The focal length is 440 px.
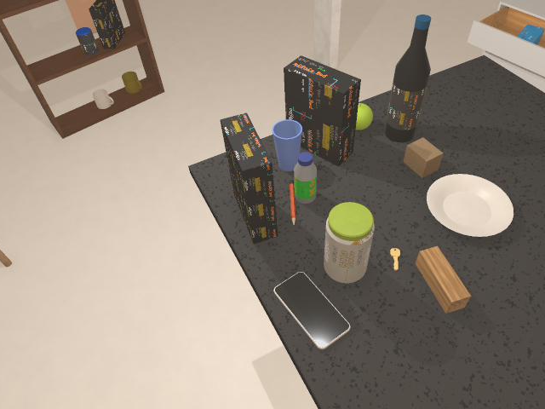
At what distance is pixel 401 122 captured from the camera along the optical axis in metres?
1.049

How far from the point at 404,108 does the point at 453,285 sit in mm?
435

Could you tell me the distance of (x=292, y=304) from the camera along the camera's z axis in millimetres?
815

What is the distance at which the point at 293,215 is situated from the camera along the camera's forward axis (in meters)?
0.952

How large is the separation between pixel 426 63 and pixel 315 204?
1.271 feet

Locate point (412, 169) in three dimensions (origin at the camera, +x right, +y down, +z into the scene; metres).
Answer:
(0.329, -0.083, 1.029)

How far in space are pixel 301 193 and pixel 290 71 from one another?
269mm

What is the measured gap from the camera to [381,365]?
0.742 meters

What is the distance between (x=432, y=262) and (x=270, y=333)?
33.71 inches

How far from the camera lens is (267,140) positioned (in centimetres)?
113.0

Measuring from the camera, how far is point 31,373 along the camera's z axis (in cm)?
149.5

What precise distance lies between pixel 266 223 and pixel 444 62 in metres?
2.134

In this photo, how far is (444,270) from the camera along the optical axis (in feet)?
2.636

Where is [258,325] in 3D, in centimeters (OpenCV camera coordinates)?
(-5.0, 42.8, 156.2)

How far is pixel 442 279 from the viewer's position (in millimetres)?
793

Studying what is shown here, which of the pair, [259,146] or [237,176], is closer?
[259,146]

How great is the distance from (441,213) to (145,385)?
3.599 ft

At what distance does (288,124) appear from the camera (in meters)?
1.012

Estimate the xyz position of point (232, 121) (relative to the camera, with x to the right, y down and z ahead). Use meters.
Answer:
(-0.078, -0.159, 0.843)
